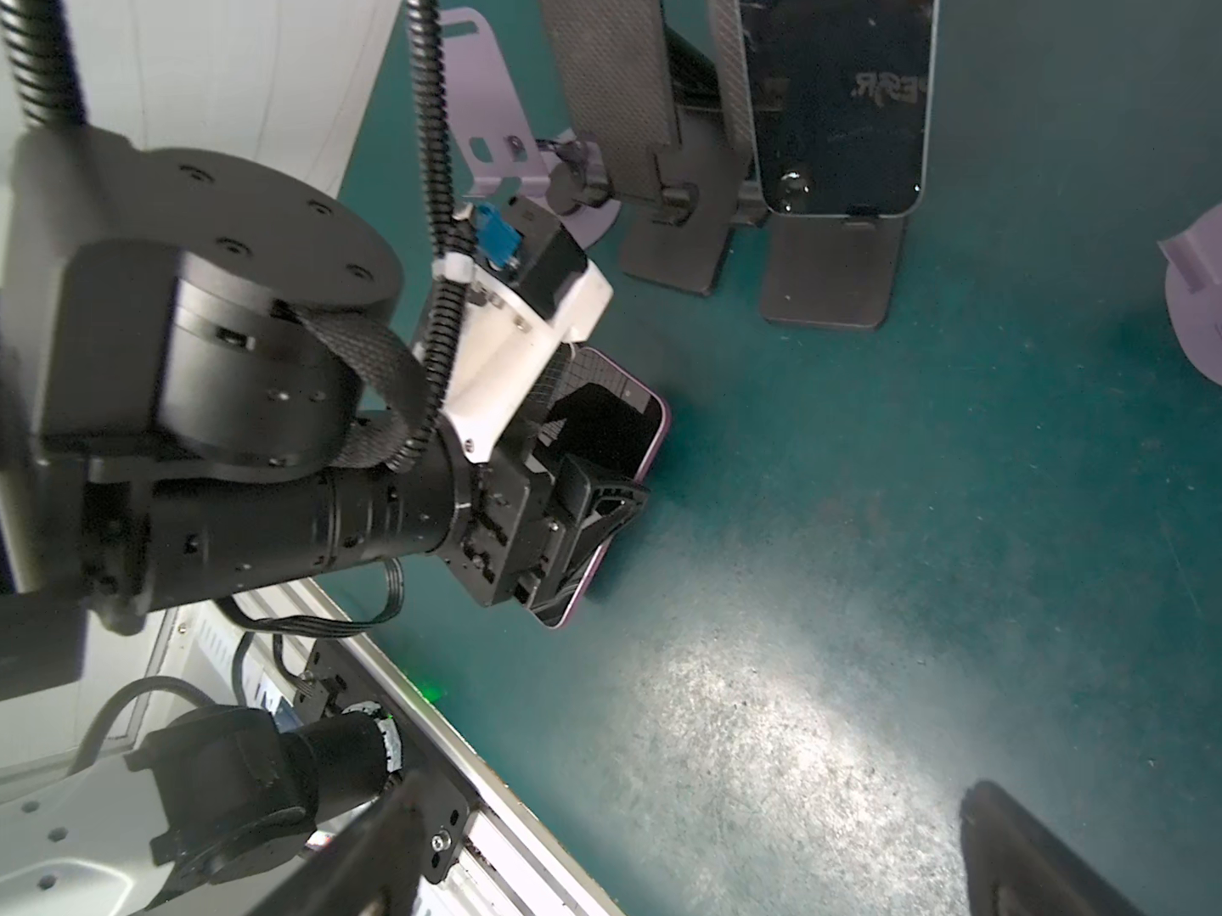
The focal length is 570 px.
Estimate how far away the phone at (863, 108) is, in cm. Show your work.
Actual size ≈ 6.7 cm
Edge pixels: (752, 108), (928, 108)
Apparent size = 928 - 752 = 176 px
Depth = focal length × actual size / apparent size = 570 × 6.7 / 176 = 21.7 cm
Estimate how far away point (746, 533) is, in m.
0.324
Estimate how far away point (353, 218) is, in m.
0.168
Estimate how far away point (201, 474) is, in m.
0.149
